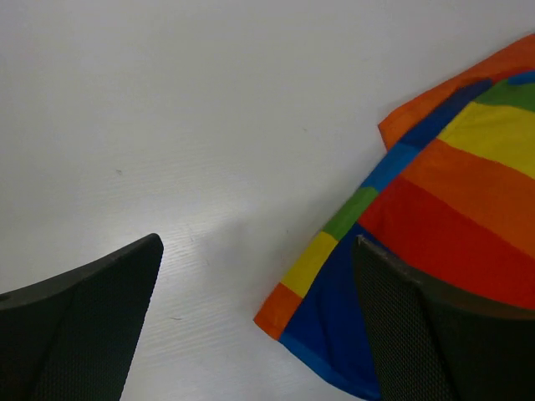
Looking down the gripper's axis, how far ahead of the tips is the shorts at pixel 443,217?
115 millimeters
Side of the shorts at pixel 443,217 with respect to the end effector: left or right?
right
